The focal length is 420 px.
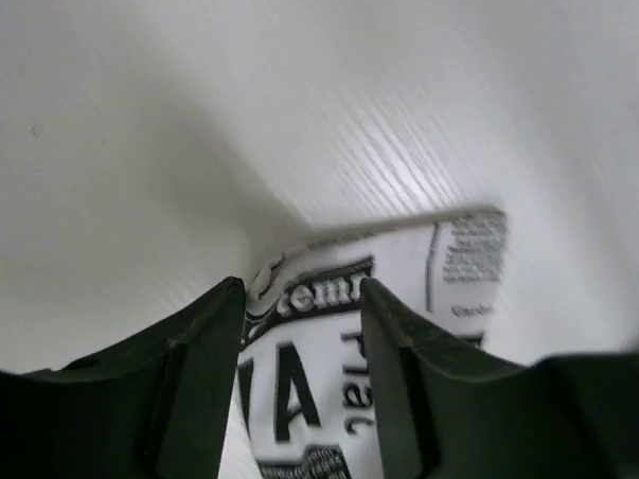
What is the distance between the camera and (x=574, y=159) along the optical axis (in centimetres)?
18.1

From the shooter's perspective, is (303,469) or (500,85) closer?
(500,85)

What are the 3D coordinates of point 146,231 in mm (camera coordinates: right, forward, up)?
(-68, 162, 3)

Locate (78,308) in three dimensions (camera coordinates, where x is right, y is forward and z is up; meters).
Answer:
(-0.098, 0.167, -0.028)

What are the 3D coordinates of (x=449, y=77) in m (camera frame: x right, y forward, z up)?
(0.051, 0.161, 0.063)

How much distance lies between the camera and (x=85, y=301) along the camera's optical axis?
167mm

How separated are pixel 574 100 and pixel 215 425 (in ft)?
0.60

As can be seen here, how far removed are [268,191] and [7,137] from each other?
9.4 cm

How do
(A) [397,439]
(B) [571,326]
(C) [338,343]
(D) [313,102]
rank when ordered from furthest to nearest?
1. (B) [571,326]
2. (C) [338,343]
3. (D) [313,102]
4. (A) [397,439]

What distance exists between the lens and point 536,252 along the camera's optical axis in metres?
0.19

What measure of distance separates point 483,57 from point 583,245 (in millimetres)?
102

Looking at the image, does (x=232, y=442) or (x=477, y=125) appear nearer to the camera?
(x=477, y=125)

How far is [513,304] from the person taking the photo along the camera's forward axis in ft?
0.66

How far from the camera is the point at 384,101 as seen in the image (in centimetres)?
16.0

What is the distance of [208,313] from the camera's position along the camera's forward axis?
10.5cm

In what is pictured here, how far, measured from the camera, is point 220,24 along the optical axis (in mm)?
144

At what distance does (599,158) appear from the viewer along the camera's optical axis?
0.600 feet

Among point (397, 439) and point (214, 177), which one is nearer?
point (397, 439)

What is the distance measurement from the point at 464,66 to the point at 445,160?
0.120ft

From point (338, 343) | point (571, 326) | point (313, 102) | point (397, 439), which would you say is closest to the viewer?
point (397, 439)

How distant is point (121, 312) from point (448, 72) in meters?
0.16

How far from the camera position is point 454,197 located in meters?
0.18

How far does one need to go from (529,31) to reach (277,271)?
138mm
